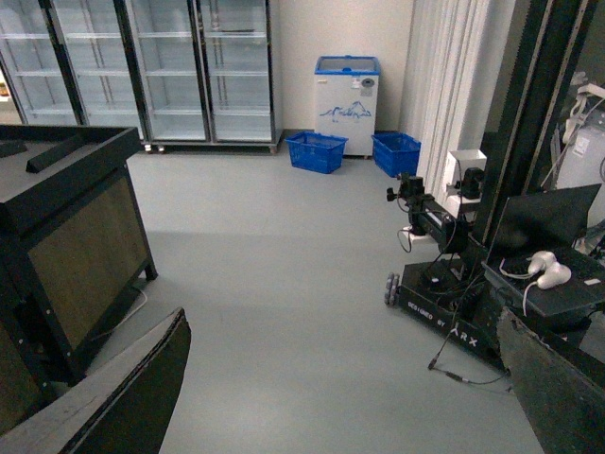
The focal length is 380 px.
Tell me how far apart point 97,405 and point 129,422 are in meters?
0.01

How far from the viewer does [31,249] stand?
3.339 feet

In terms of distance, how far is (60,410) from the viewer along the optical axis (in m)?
0.07

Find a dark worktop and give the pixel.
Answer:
[66, 187]

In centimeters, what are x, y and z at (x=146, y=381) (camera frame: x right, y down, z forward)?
(-3.3, 3.2, 7.9)

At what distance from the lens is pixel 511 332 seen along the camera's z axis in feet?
0.31

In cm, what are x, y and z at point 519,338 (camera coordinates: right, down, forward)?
(5.2, 2.6, 9.0)

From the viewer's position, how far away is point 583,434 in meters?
0.07

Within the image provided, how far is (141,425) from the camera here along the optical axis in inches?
3.08

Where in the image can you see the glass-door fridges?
[142,66]

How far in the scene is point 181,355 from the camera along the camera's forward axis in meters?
0.10

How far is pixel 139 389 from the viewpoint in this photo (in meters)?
0.08

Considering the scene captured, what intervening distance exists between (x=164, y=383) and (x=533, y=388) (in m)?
0.09

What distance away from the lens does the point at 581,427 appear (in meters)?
0.07

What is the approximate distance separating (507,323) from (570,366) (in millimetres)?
22
